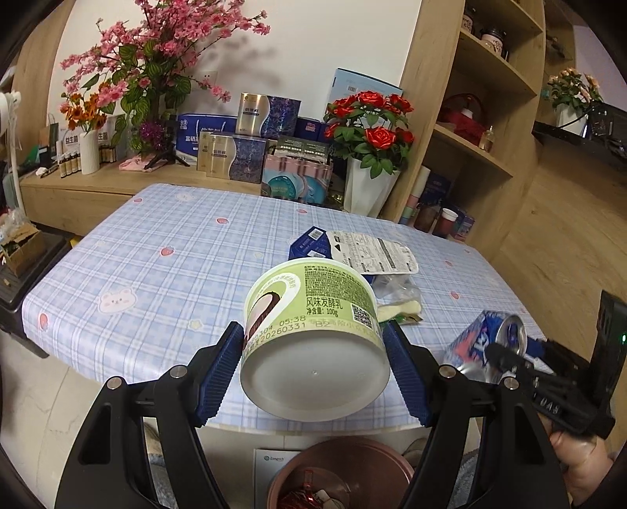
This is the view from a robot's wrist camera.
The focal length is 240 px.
1. how about the green yogurt cup near (313,332), is it farther than 20 cm from the camera
(A) Yes
(B) No
B
2. Estimate depth: the rose pot near (372,187).
(A) 70.5 cm
(B) 40.3 cm
A
3. How much farther than pixel (313,230) is pixel (457,223) from the camera?
(A) 40.6 cm
(B) 89.1 cm
A
